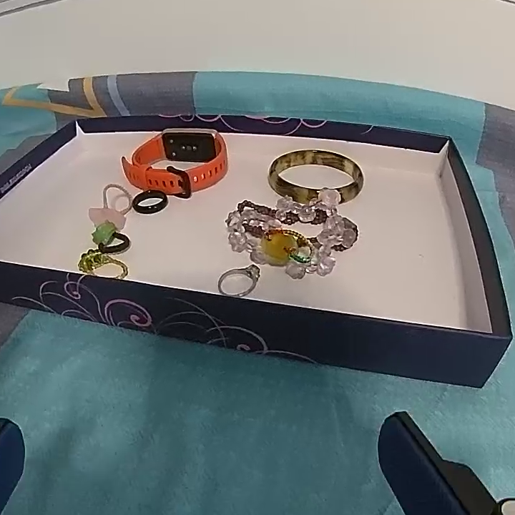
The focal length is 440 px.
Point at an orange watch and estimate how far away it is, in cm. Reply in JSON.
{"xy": [204, 149], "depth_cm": 29.8}
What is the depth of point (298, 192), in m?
0.25
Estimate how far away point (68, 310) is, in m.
0.20
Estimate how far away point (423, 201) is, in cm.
24.7
